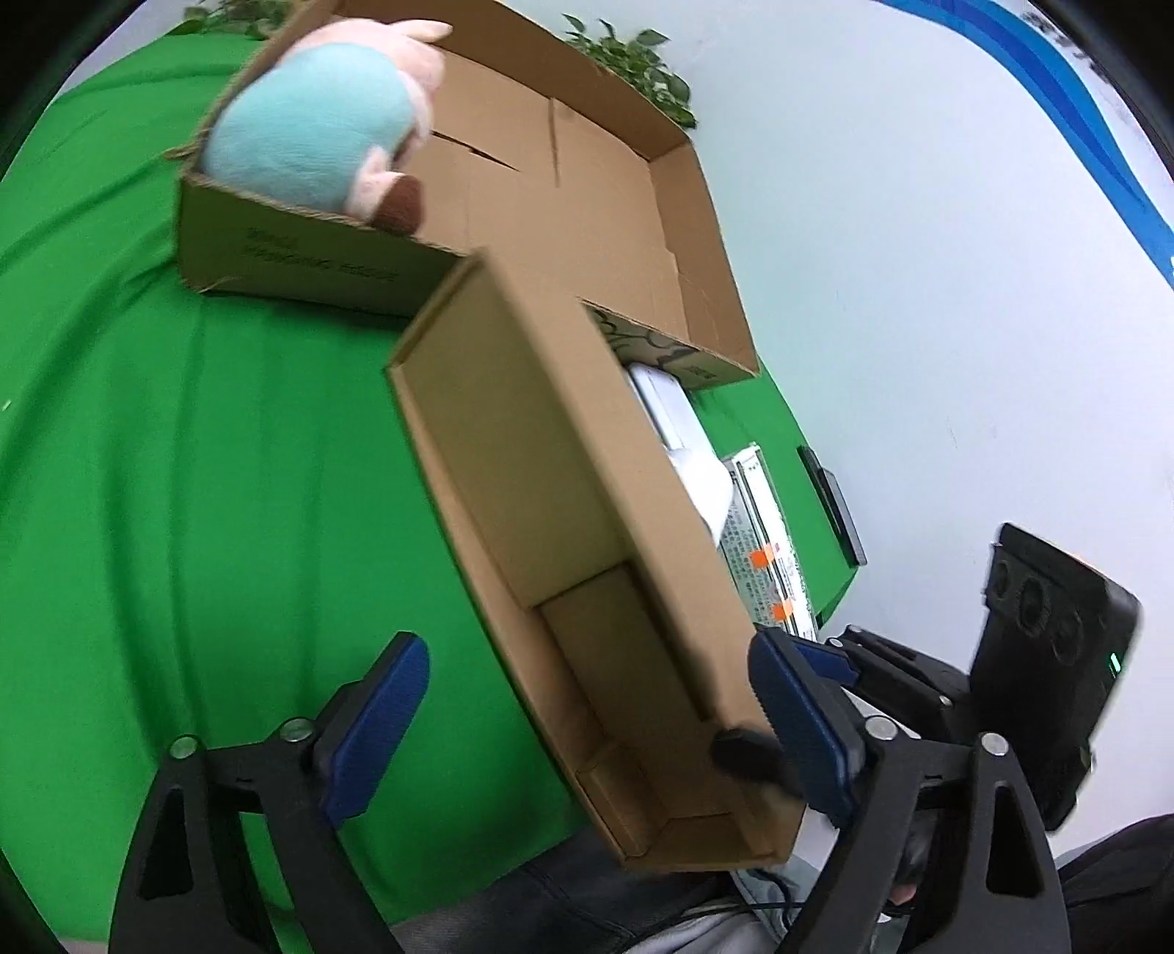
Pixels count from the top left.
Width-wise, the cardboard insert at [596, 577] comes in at 10.2 centimeters.
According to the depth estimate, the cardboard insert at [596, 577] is 16.9 centimeters from the camera.
